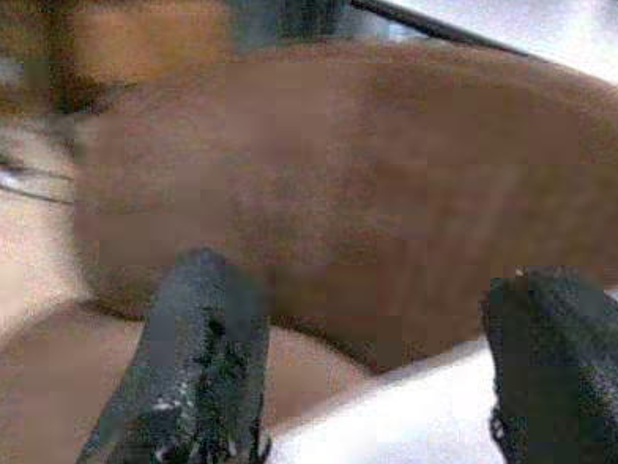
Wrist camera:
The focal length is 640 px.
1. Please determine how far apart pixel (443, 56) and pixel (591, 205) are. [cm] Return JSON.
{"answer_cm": 27.8}
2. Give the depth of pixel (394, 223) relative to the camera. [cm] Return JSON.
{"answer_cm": 74.1}
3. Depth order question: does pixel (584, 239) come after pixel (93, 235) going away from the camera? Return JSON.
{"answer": false}
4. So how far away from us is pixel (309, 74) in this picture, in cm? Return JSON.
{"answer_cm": 80.0}
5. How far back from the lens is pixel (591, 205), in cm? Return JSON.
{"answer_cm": 61.9}
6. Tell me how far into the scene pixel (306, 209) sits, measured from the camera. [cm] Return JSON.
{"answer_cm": 78.3}
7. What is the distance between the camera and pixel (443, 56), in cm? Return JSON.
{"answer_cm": 78.8}
